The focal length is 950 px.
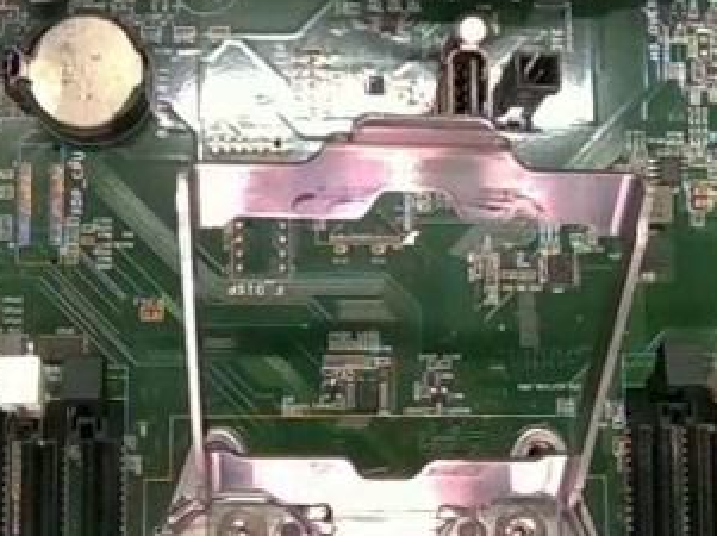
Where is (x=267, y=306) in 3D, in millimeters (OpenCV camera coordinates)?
(-16, 7, 165)

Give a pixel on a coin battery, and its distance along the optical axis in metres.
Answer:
(84, 72), 0.163 metres

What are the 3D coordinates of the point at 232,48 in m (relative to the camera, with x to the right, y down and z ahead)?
(-0.023, -0.039, 0.172)

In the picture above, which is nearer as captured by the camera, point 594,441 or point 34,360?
point 34,360

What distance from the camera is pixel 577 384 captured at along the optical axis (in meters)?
0.166

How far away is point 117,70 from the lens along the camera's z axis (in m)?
0.164

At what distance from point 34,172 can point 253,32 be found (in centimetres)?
4.6

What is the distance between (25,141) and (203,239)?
0.036m

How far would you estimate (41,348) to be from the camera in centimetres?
16.1

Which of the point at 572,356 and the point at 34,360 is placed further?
the point at 572,356

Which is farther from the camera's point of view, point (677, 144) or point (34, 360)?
point (677, 144)

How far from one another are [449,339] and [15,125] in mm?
85

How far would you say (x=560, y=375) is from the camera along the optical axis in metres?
0.167

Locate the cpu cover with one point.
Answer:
(401, 182)

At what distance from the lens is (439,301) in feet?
0.549

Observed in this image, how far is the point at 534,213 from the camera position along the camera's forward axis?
0.547 feet

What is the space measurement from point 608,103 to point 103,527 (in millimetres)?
116

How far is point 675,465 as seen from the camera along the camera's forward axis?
0.162 metres

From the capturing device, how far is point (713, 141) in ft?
0.575
